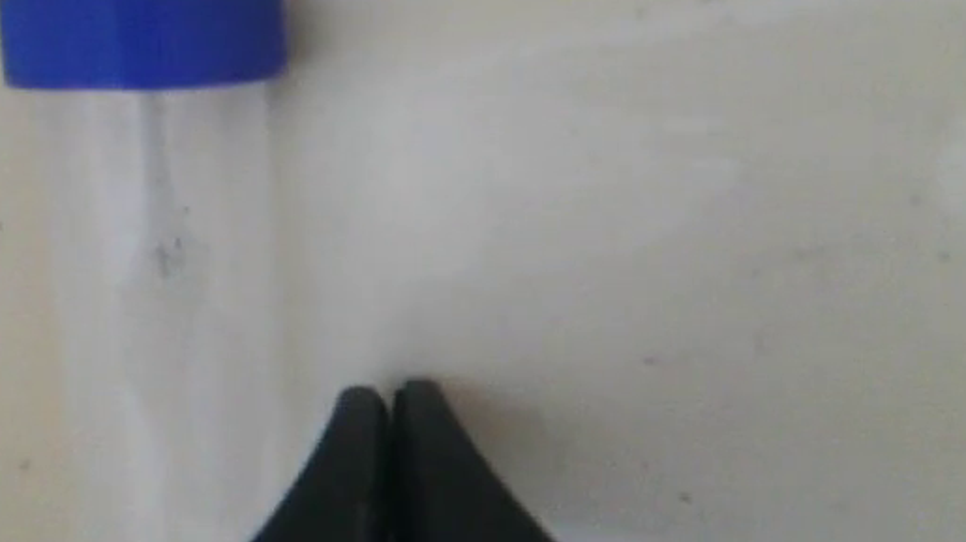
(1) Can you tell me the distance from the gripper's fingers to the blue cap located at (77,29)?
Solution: The fingertips are 64 mm from the blue cap located at (77,29).
